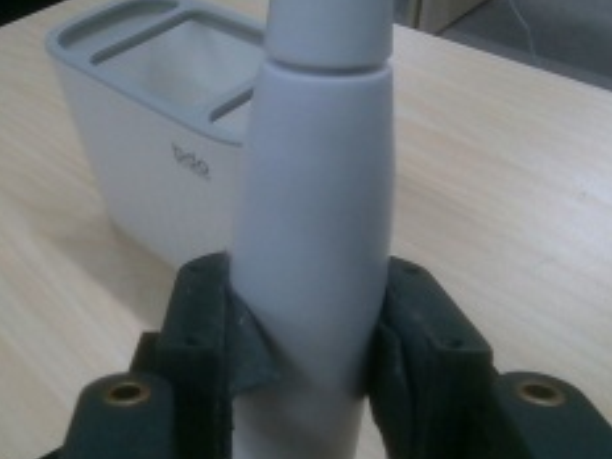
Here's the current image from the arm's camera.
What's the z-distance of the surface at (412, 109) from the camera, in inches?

16.6

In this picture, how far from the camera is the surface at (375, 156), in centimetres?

7.9

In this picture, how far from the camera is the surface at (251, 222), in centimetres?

8.4

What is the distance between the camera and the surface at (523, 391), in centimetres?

7.2

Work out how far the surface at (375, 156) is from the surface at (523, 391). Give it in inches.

1.4

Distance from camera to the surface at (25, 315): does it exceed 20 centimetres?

Yep

